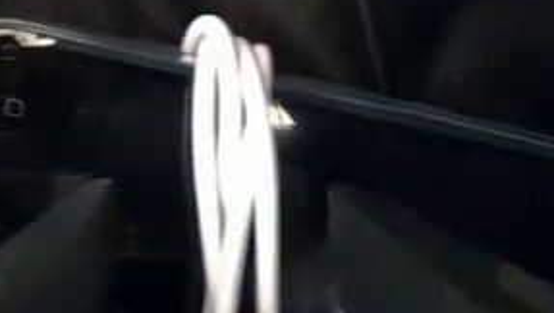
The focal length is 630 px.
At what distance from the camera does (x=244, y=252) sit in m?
0.099

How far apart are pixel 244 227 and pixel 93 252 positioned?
0.025 metres

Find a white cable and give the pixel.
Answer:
(232,203)

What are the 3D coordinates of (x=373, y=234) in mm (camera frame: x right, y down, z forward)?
(13, 11, 92)

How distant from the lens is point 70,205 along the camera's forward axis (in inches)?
3.48

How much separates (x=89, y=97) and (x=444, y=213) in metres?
0.063

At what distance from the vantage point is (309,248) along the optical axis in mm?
109

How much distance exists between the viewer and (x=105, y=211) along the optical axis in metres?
0.091

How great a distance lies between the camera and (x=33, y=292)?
6.3 cm

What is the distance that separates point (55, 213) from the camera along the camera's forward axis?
0.282 ft

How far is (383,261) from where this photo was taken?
0.294 ft

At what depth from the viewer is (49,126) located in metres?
0.104

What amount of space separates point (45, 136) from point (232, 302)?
42 mm

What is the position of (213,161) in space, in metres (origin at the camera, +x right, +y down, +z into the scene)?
(-0.010, 0.001, 0.098)
